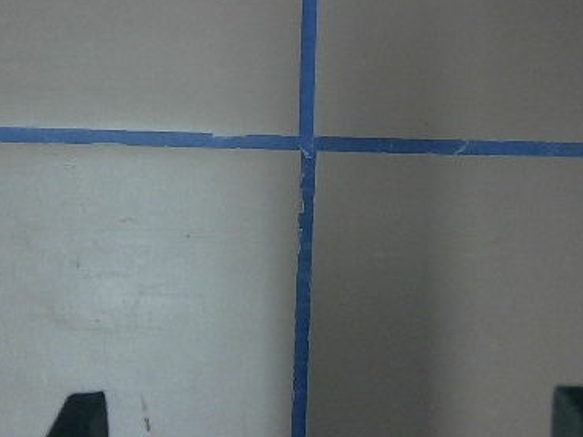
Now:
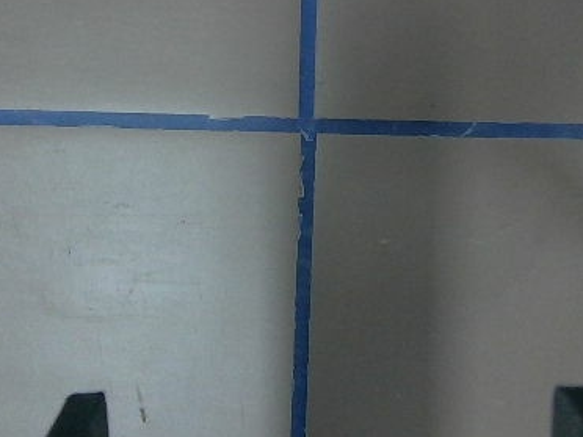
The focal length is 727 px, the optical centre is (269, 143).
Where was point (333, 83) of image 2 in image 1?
[331, 103]
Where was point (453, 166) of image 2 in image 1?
[447, 183]
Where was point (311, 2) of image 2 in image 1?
[310, 26]
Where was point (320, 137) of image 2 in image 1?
[319, 154]
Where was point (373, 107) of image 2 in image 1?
[370, 126]
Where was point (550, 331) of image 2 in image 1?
[542, 342]
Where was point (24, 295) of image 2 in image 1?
[33, 307]
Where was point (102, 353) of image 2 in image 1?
[108, 363]
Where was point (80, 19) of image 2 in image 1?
[91, 42]
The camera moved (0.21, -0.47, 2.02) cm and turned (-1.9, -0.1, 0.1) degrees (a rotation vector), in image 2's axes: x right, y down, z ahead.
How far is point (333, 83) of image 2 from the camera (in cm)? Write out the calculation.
Same point in image 1: (331, 103)
Lens distortion: small
Without the rotation = (331, 103) rotated by (1.9, 0.1, -0.1) degrees = (332, 79)
Parallax in y = 79 - 83 = -4 px, too small to triangulate
Depth by eye ≈ 46.3 cm
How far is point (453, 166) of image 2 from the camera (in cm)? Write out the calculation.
Same point in image 1: (447, 183)
Lens distortion: small
Without the rotation = (447, 183) rotated by (1.9, 0.1, -0.1) degrees = (448, 159)
Parallax in y = 159 - 166 = -7 px, too small to triangulate
Depth by eye ≈ 46.8 cm
